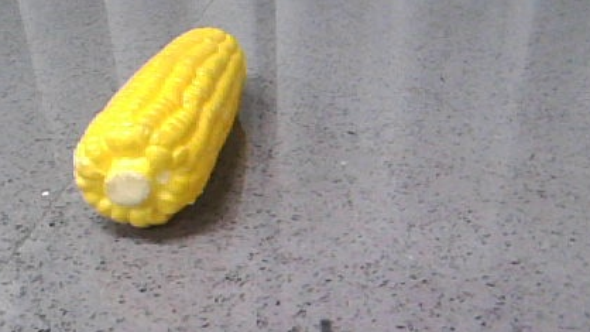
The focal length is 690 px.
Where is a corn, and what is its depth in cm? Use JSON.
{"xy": [161, 126], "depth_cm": 25.4}
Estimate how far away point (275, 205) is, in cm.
29.1
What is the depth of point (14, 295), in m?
0.239
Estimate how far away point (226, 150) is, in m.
0.336
